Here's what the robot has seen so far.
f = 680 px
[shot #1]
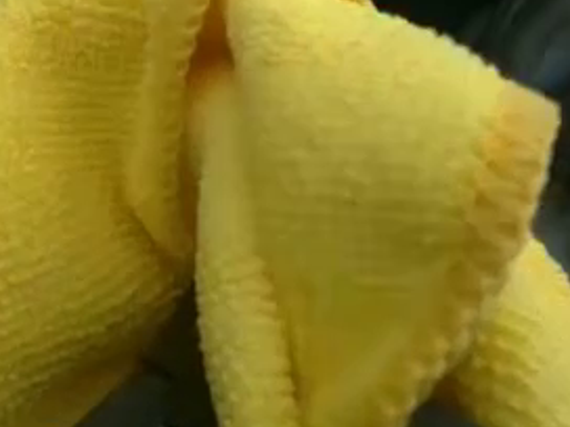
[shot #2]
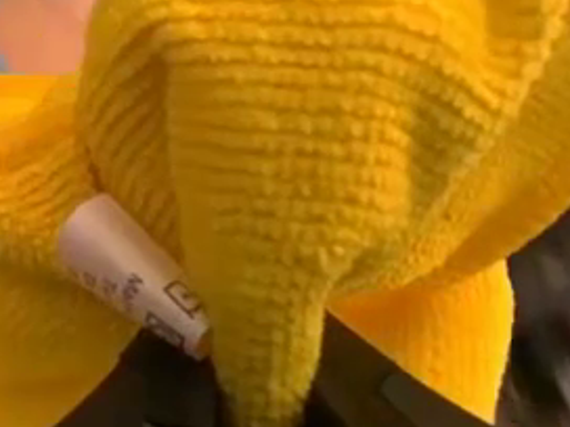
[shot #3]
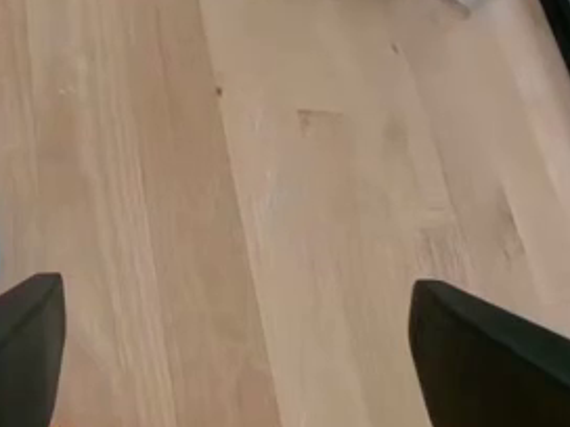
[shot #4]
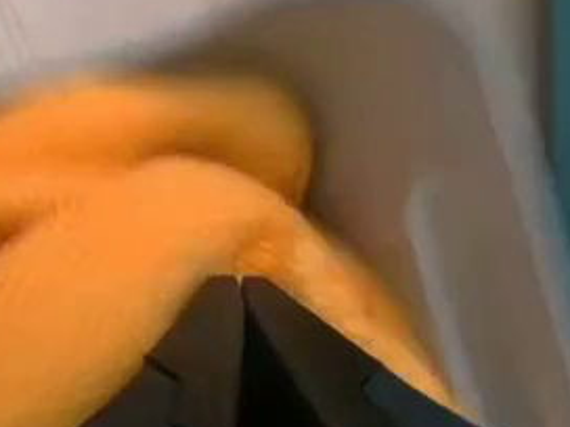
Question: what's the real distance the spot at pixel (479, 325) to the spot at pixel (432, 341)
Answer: 1.5 centimetres

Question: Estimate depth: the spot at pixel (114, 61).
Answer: 15.9 centimetres

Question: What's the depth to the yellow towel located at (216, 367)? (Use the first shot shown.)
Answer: 7.3 centimetres

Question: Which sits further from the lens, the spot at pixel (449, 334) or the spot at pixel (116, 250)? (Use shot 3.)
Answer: The spot at pixel (116, 250)

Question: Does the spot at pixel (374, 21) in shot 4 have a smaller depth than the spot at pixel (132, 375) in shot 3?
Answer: Yes

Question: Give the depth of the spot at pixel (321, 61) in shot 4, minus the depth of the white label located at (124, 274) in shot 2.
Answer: 10.1 centimetres

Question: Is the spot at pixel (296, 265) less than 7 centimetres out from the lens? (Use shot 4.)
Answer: No

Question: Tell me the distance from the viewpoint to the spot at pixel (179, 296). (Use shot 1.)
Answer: 9.2 centimetres

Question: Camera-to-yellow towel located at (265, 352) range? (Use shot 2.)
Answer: 7.5 centimetres

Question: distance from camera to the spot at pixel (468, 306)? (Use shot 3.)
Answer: 10.0 centimetres

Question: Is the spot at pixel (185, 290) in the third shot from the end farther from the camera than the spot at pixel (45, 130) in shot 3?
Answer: No

